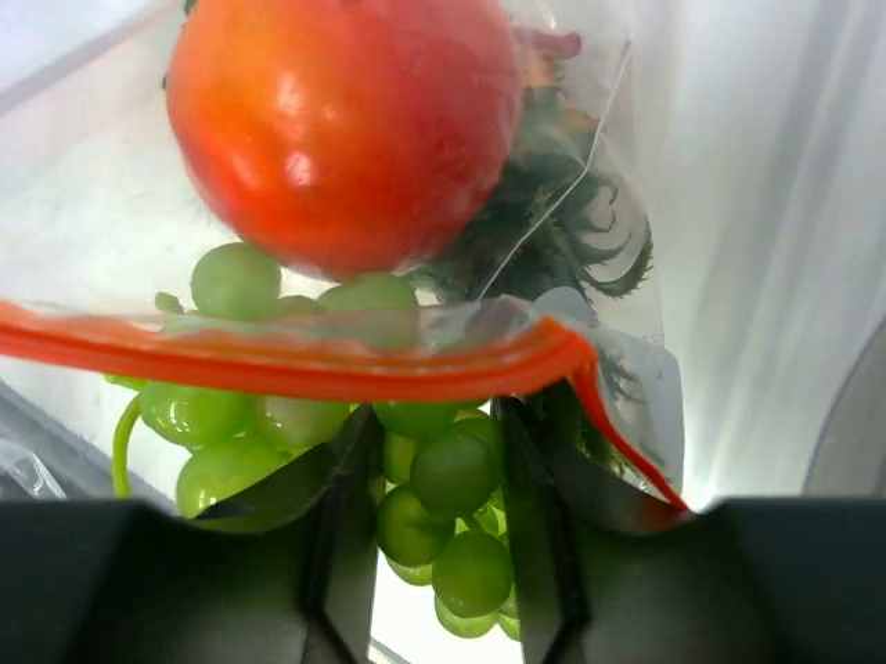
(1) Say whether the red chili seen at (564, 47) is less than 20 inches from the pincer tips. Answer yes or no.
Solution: Yes
